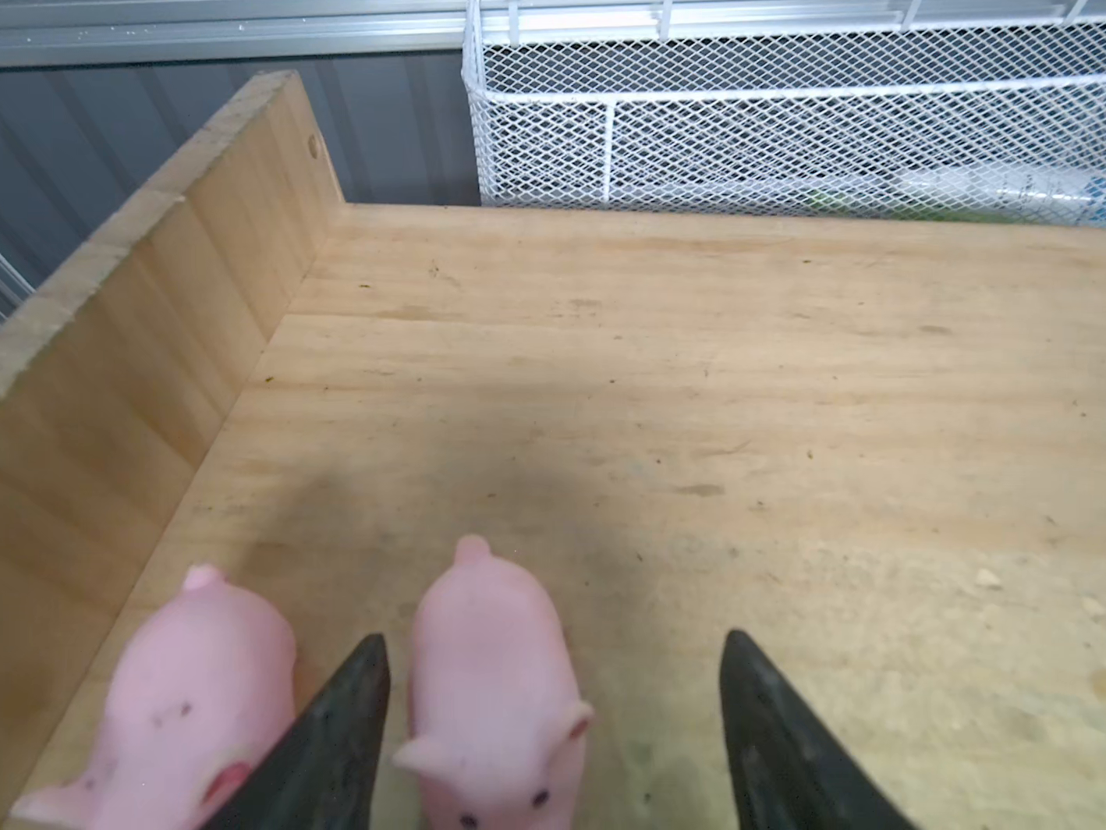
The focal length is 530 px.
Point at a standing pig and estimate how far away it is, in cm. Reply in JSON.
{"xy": [491, 695], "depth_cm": 8.7}
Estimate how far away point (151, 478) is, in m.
0.13
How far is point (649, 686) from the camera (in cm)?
11.1
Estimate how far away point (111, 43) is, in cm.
30.1
